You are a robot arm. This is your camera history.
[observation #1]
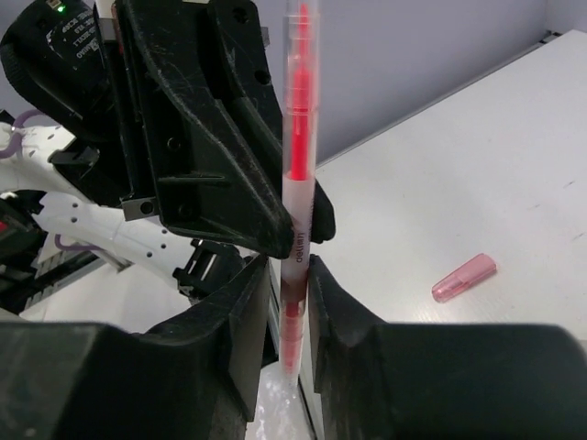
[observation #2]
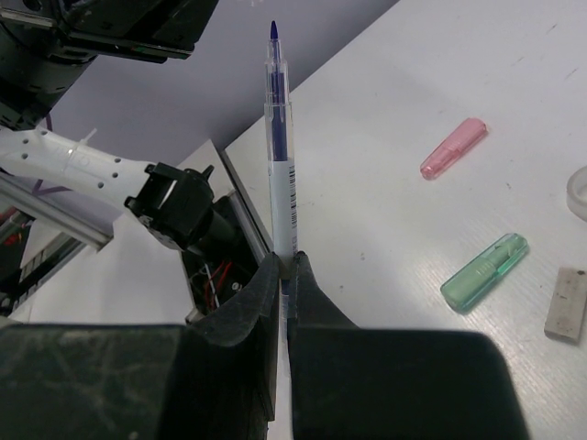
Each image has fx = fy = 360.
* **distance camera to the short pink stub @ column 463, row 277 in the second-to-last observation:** 0.446 m
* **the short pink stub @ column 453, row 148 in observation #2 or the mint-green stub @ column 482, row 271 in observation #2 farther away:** the short pink stub
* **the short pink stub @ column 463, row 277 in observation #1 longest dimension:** 0.087 m
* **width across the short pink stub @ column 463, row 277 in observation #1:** 0.027 m
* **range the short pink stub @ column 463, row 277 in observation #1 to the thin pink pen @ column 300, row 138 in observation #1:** 0.408 m
